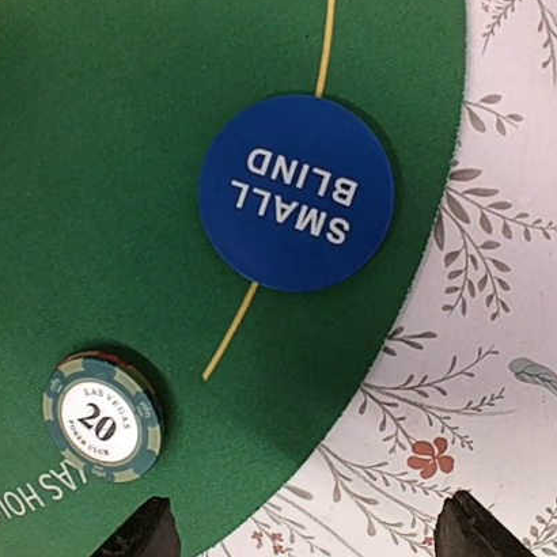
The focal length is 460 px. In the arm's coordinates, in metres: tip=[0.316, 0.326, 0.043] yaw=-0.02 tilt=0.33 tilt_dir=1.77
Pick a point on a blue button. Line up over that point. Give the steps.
Blue button: at (296, 189)
Where the gripper would land: (314, 455)
Error right in the picture ≈ -0.002 m
Error up in the picture ≈ 0.072 m
Picture right, in the arm's axes = (cos(yaw), sin(yaw)) = (cos(-0.02), sin(-0.02)) = (1.000, -0.020)
Picture up, in the arm's axes = (-sin(yaw), cos(yaw)) = (0.020, 1.000)
Move = error right × picture right + error up × picture up = -0.002 × (1.000, -0.020) + 0.072 × (0.020, 1.000) = (-0.001, 0.072) m
New position = tip + move = (0.316, 0.326) + (-0.001, 0.072) = (0.315, 0.398) m
Length of the move = √((-0.001)² + 0.072²) = 0.072 m
Lined up to begin with (within 0.02 m)? 0.072 ≥ 0.02, so no
